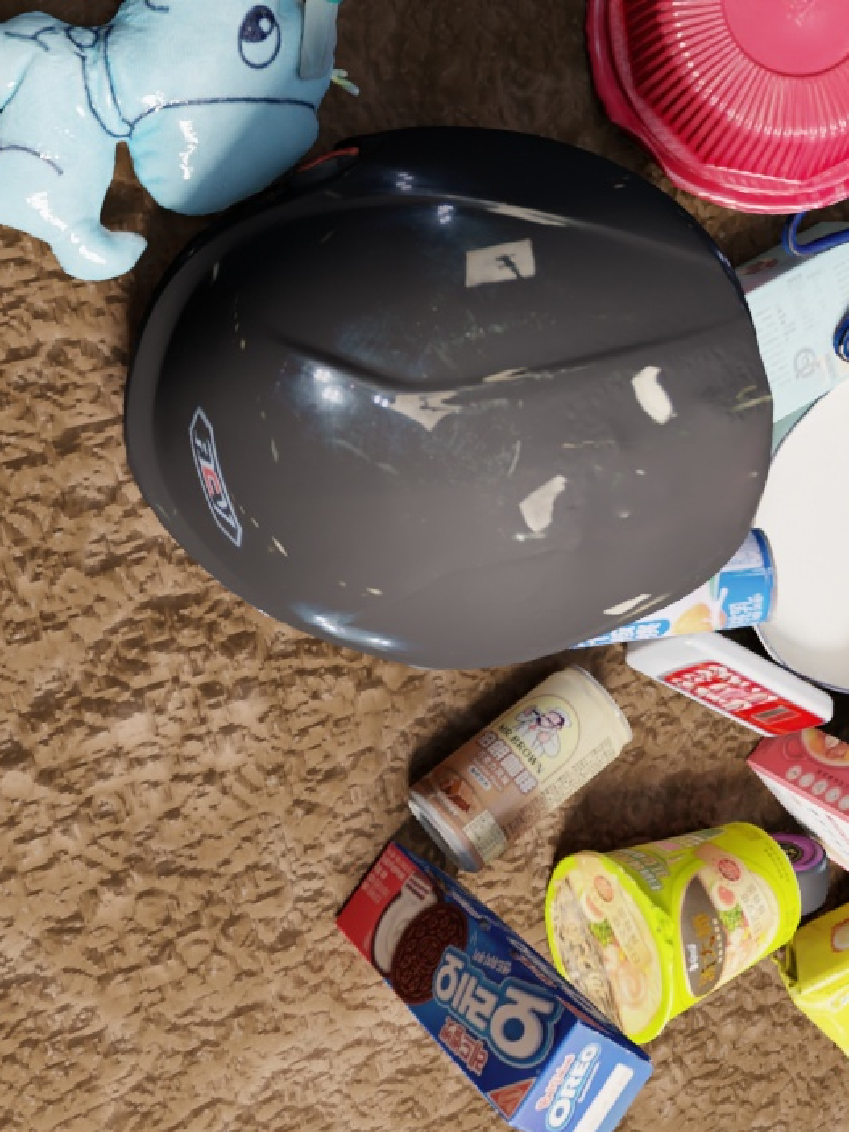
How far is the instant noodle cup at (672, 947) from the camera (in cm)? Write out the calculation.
Edges: (566, 979), (768, 833)
Actual span parallel to the image plane ≈ 14.6 cm
Apparent span = √((768 - 566)² + (979 - 833)²) = 249 px
Focal length ≈ 1480 px
Distance = focal length · actual span / apparent span = 1480 · 14.6 / 249 = 86.8 cm
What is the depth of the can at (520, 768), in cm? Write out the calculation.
Edges: (432, 839), (610, 695)
Actual span parallel to the image plane ≈ 12.4 cm
Apparent span = √((610 - 432)² + (839 - 695)²) = 229 px
Distance = focal length · actual span / apparent span = 1480 · 12.4 / 229 = 80.1 cm
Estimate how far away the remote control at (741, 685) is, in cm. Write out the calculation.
Edges: (654, 640), (820, 724)
Actual span parallel to the image plane ≈ 11.0 cm
Apparent span = √((820 - 654)² + (724 - 640)²) = 186 px
Distance = focal length · actual span / apparent span = 1480 · 11.0 / 186 = 87.5 cm
